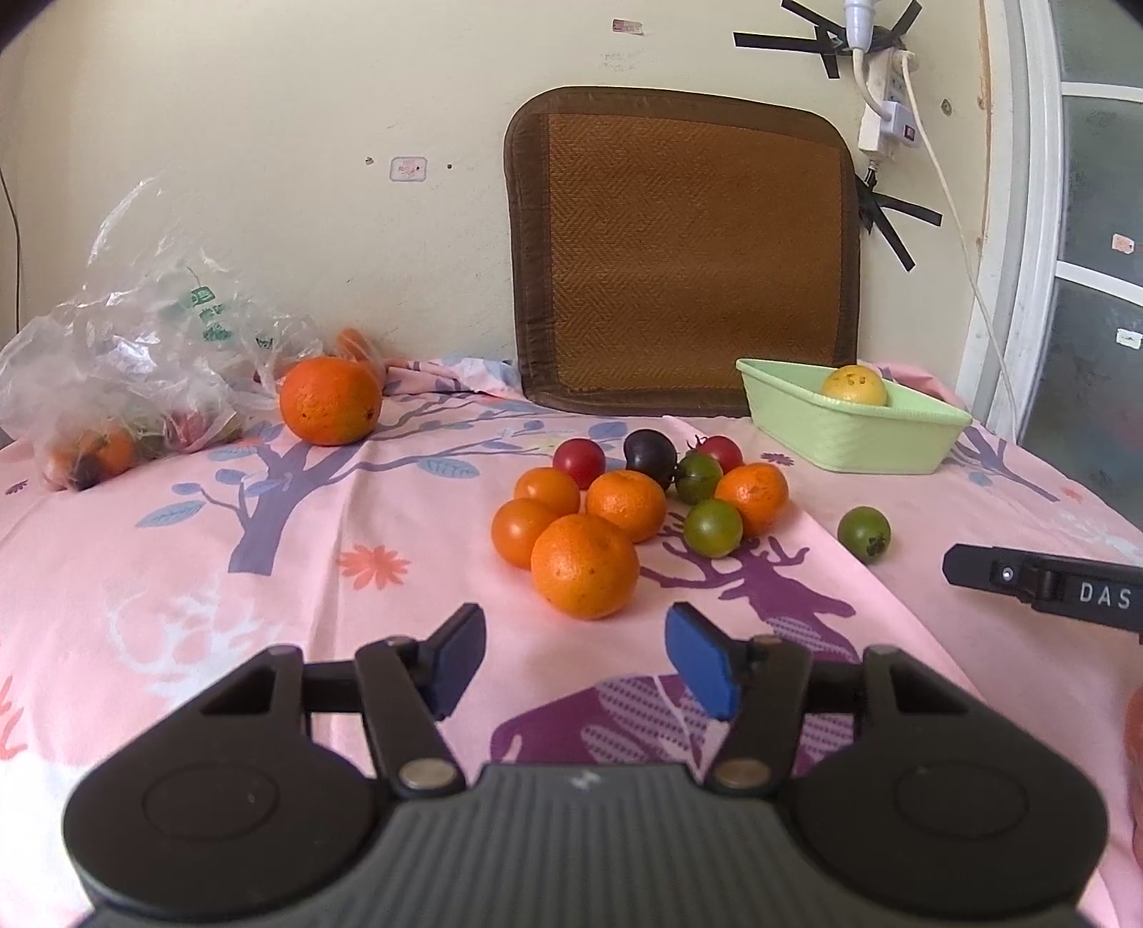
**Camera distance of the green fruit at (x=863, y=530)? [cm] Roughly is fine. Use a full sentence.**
The estimated depth of the green fruit at (x=863, y=530) from the camera is 24 cm.

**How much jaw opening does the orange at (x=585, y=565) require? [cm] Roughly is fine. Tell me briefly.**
The orange at (x=585, y=565) measures 4 cm across.

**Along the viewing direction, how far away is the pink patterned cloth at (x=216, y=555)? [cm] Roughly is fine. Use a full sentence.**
Relative to the camera, the pink patterned cloth at (x=216, y=555) sits at a depth of 21 cm.

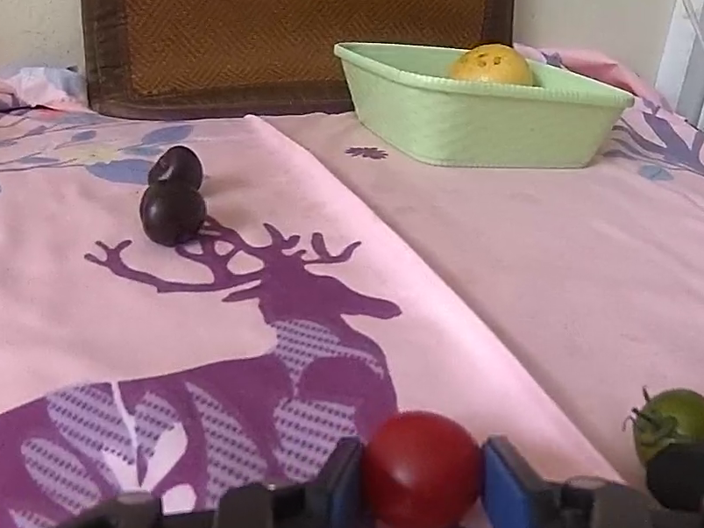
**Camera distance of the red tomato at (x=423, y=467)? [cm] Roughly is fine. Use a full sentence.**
The estimated depth of the red tomato at (x=423, y=467) from the camera is 14 cm.

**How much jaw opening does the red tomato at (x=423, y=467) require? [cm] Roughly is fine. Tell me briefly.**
The red tomato at (x=423, y=467) measures 3 cm across.

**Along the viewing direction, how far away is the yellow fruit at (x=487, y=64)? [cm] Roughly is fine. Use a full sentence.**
Relative to the camera, the yellow fruit at (x=487, y=64) sits at a depth of 46 cm.

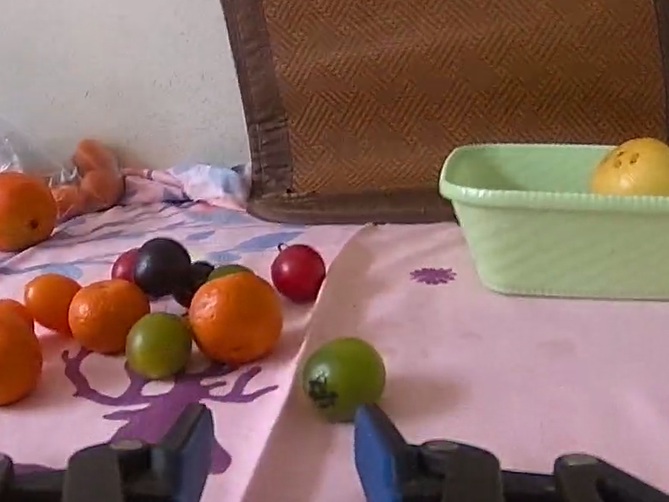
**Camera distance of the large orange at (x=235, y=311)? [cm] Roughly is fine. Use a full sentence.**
The estimated depth of the large orange at (x=235, y=311) from the camera is 25 cm.

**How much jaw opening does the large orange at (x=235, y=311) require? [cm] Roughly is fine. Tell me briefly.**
The large orange at (x=235, y=311) measures 4 cm across.

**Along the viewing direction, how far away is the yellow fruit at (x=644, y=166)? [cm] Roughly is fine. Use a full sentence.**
Relative to the camera, the yellow fruit at (x=644, y=166) sits at a depth of 33 cm.

